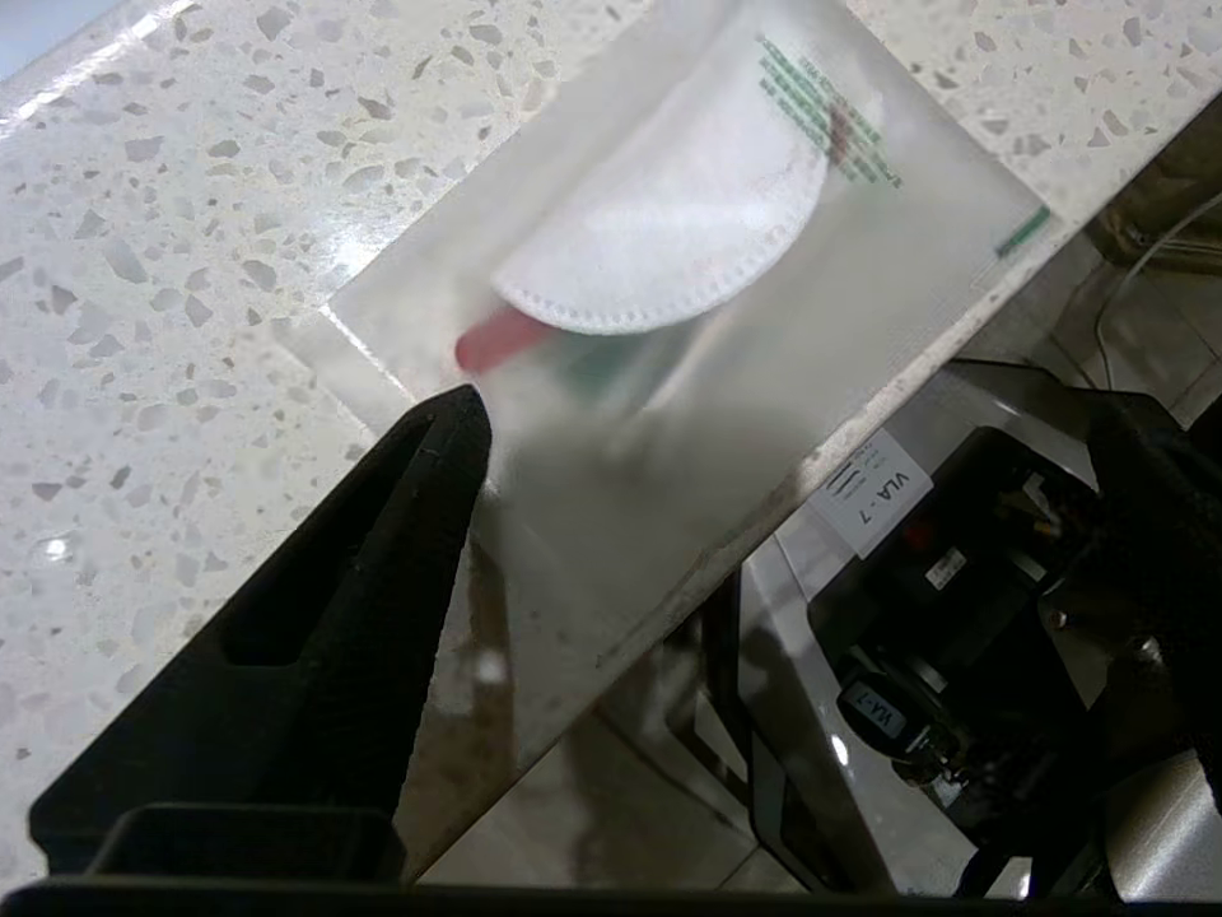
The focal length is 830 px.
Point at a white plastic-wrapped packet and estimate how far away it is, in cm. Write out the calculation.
Position in the image: (721, 240)
Endpoints: (490, 465), (919, 87)
Span in the image = √((919 - 490)² + (465 - 87)²) = 572 px
True span ≈ 9.8 cm
Distance from the camera = focal length × true span / span in the image = 830 × 9.8 / 572 = 14.2 cm
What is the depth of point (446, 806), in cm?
12.4
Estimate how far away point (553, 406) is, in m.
0.131
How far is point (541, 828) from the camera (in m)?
0.906
